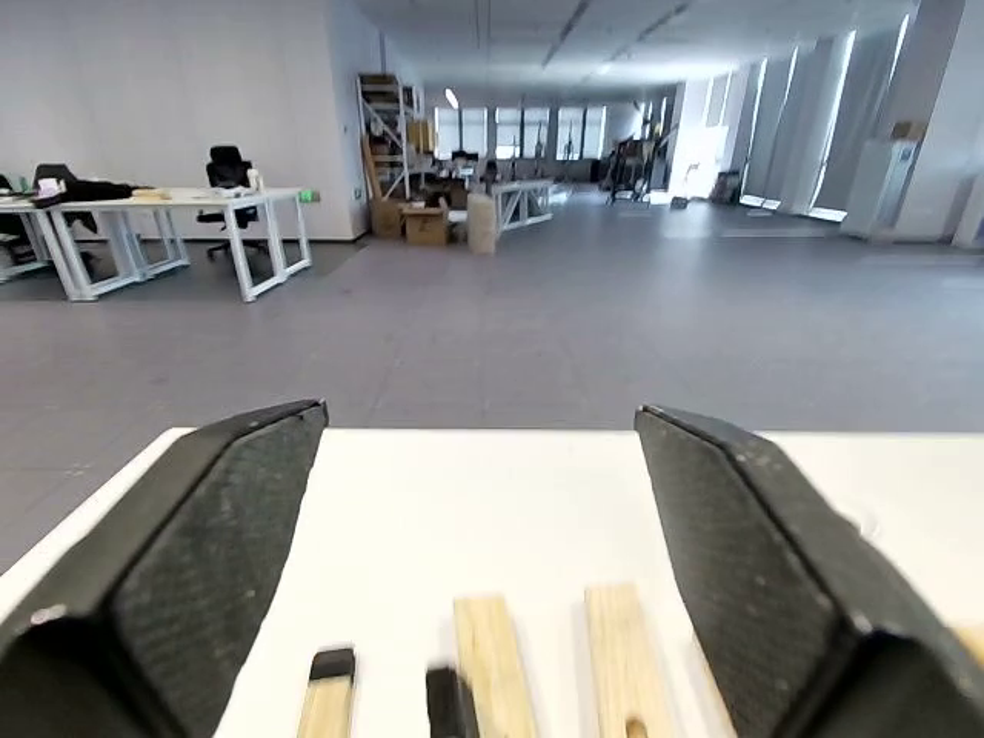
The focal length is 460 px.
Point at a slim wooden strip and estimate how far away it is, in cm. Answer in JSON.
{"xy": [489, 664], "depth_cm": 27.5}
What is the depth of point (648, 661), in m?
0.273
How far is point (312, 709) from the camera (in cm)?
26.2
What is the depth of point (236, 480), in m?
0.067
